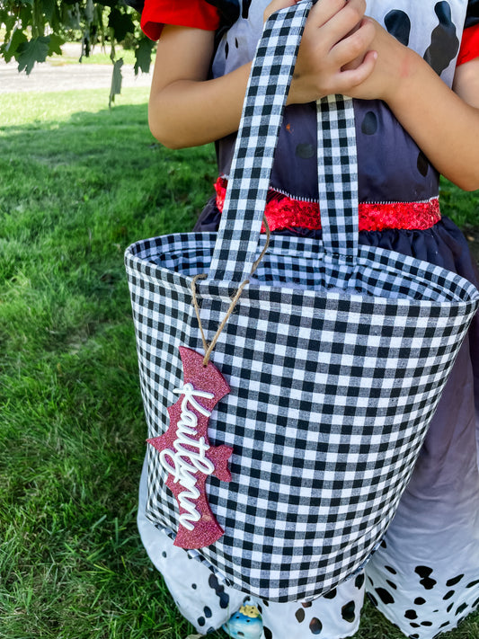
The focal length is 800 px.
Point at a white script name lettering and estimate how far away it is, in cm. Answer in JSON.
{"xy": [187, 457], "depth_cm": 53.3}
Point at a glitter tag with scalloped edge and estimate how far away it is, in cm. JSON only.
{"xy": [193, 450], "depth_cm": 53.2}
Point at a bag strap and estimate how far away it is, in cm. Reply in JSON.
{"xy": [337, 176], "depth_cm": 59.8}
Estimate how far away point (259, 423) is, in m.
0.52
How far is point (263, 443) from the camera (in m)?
0.53
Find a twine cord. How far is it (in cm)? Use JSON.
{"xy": [233, 300], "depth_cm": 49.5}
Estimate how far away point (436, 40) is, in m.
0.62
